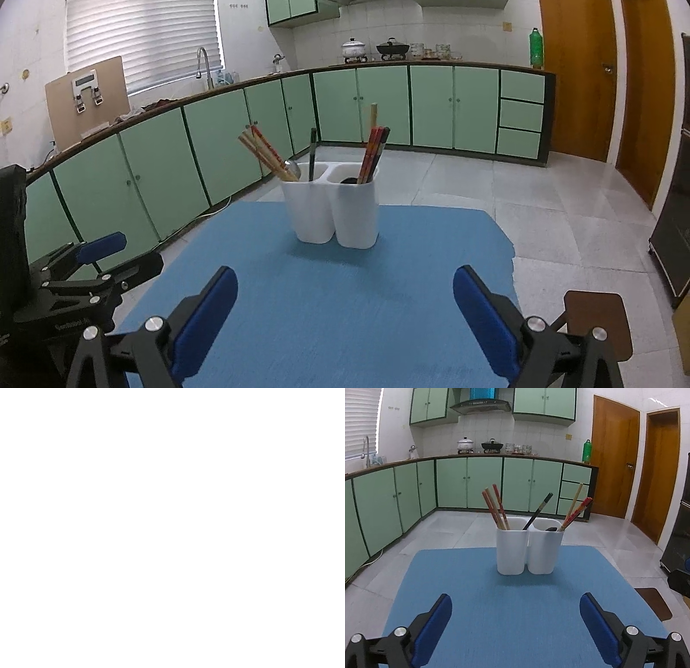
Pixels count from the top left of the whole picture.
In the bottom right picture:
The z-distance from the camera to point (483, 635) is 252 mm.
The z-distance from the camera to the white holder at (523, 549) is 381 mm.
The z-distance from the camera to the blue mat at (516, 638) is 254 mm.
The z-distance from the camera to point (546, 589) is 372 mm.
